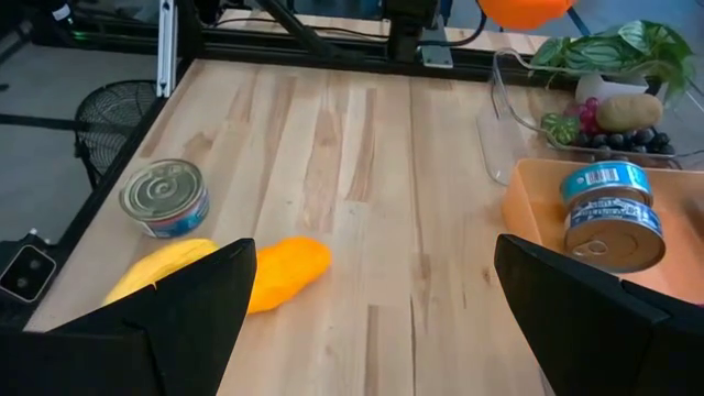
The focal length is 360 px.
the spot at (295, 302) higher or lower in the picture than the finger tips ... Lower.
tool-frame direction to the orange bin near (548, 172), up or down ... Down.
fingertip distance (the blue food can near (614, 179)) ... 37.7 cm.
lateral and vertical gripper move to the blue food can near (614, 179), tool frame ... Right by 26.7 cm; down by 6.0 cm.
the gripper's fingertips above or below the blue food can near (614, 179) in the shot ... Below.
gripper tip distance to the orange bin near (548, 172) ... 38.1 cm.
